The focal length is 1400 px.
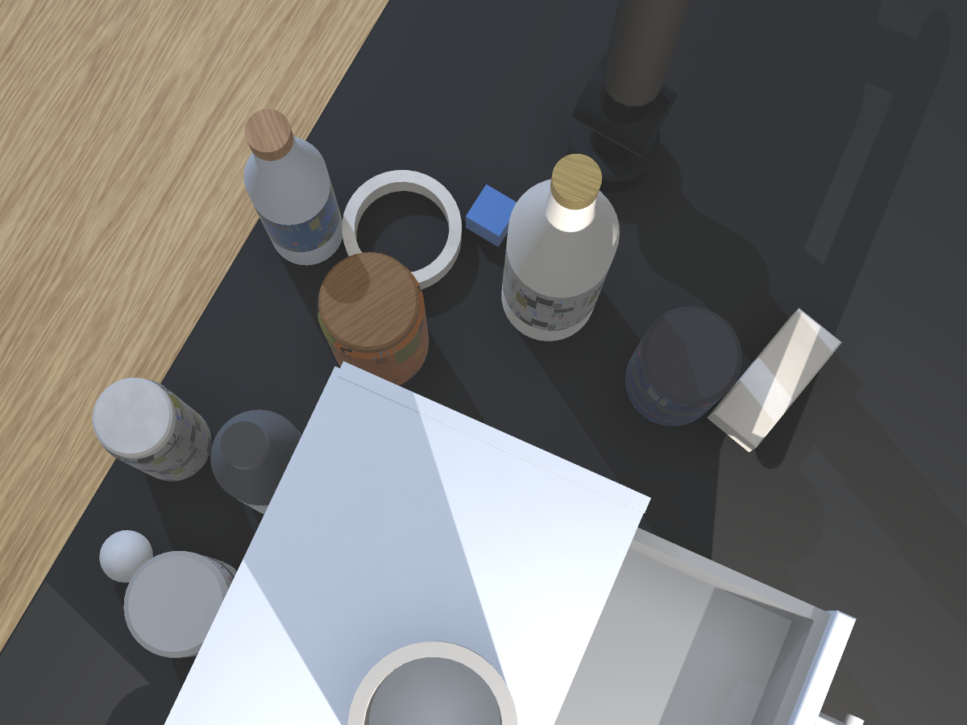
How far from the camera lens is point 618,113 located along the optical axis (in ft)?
3.348

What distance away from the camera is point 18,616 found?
1864mm

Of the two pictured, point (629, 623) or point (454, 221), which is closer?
point (629, 623)

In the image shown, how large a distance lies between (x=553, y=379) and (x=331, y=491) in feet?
1.081

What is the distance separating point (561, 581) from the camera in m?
0.827

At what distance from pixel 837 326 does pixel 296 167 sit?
461 mm

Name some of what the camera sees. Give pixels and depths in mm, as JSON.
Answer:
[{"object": "bottle", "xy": [253, 455], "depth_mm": 905}, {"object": "block", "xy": [490, 215], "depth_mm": 1116}]

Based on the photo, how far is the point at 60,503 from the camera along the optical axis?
1.893 m

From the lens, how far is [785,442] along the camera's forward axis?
3.663ft

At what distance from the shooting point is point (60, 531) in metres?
1.885

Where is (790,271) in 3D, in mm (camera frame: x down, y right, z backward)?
(-74, 251, -1143)

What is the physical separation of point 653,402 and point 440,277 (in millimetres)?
208

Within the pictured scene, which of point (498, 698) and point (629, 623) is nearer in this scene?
point (498, 698)

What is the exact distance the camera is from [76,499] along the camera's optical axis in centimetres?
189.4

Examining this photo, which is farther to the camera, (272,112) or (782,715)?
(272,112)

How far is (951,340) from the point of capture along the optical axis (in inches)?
44.64

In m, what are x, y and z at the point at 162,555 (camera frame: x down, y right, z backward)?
(0.136, -0.226, -0.988)

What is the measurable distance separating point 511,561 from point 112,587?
40.4 centimetres
